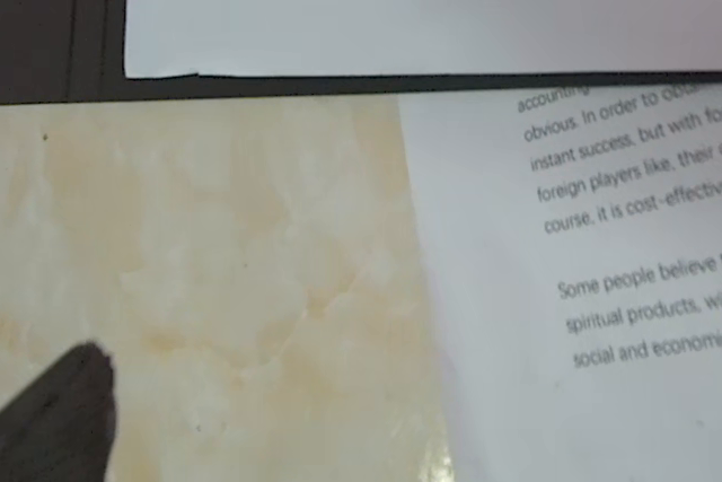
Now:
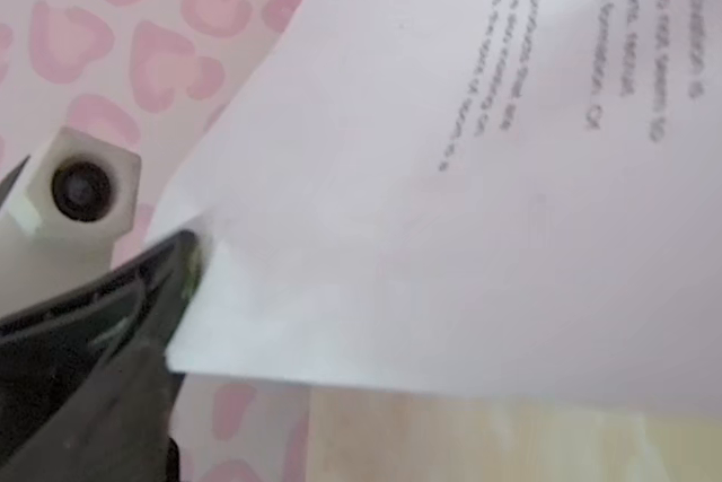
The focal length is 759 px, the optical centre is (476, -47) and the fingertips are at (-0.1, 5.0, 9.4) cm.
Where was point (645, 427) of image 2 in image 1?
[41, 166]
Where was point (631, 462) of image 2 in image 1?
[28, 191]
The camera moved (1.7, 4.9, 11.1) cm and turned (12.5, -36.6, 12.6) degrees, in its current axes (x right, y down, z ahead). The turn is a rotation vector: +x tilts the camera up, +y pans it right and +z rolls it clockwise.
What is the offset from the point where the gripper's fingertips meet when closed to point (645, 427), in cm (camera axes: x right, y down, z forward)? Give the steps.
Match in image 1: (41, 166)
Lens distortion: small, but non-square pixels can throw off triangulation
Depth ≈ 16.4 cm
Right of the camera ≈ 3.7 cm
Down from the camera ≈ 9.6 cm
Offset = (right, down, depth) - fingertips = (3.7, 9.6, 16.4) - (-0.1, 5.0, 9.4) = (3.8, 4.6, 7.0) cm
Between the fingers? no
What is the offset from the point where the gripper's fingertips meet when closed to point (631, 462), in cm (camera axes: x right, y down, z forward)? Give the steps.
Match in image 1: (28, 191)
Lens distortion: small, but non-square pixels can throw off triangulation
Depth ≈ 16.7 cm
Right of the camera ≈ 3.4 cm
Down from the camera ≈ 10.5 cm
Offset = (right, down, depth) - fingertips = (3.4, 10.5, 16.7) - (-0.1, 5.0, 9.4) = (3.5, 5.5, 7.3) cm
Between the fingers? no
